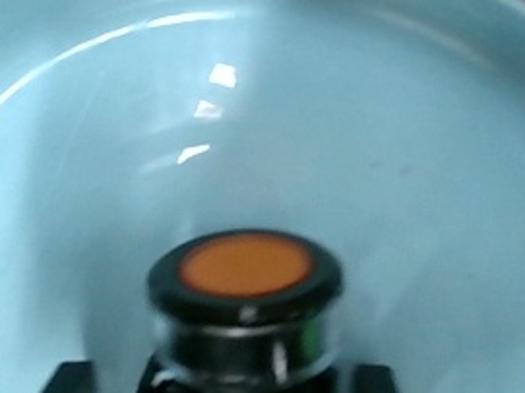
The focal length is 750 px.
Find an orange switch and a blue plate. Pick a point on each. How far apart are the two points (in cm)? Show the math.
Orange switch: at (247, 287), depth ≈ 12.7 cm
Blue plate: at (477, 117), depth ≈ 13.2 cm
Offset across the image ≈ 5.0 cm
Depth offset = 13.2 − 12.7 = 0.5 cm
Straight-line distance = √(offset across the image² + depth offset²) = √(5.0² + 0.5²) = 5.0 cm
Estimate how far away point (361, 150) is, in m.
0.14
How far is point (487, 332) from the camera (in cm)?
14.5
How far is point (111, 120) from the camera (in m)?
0.14
